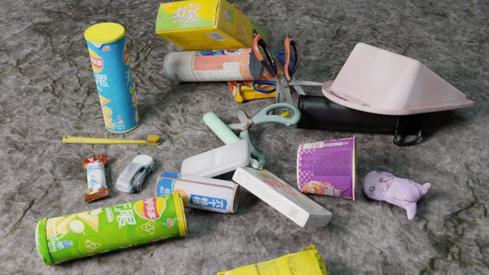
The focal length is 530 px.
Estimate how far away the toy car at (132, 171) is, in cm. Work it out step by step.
Edge pixels: (148, 155), (122, 192)
Actual span across the line of sight: about 8.0 cm
Apparent span = sqrt((148 - 122)^2 + (192 - 155)^2) = 45 px
Distance from the camera = focal length * actual span / apparent span = 530 * 8.0 / 45 = 94.2 cm
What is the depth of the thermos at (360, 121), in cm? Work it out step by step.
Edge pixels: (297, 107), (422, 130)
Actual span across the line of sight: about 25.0 cm
Apparent span = sqrt((422 - 297)^2 + (130 - 107)^2) = 127 px
Distance from the camera = focal length * actual span / apparent span = 530 * 25.0 / 127 = 104.3 cm
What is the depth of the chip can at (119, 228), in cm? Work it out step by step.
Edge pixels: (35, 244), (185, 214)
Actual span across the line of sight: about 23.5 cm
Apparent span = sqrt((185 - 35)^2 + (244 - 214)^2) = 153 px
Distance from the camera = focal length * actual span / apparent span = 530 * 23.5 / 153 = 81.4 cm
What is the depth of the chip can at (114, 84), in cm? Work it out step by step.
Edge pixels: (102, 23), (121, 133)
Actual span across the line of sight: about 21.4 cm
Apparent span = sqrt((121 - 102)^2 + (133 - 23)^2) = 112 px
Distance from the camera = focal length * actual span / apparent span = 530 * 21.4 / 112 = 101.3 cm
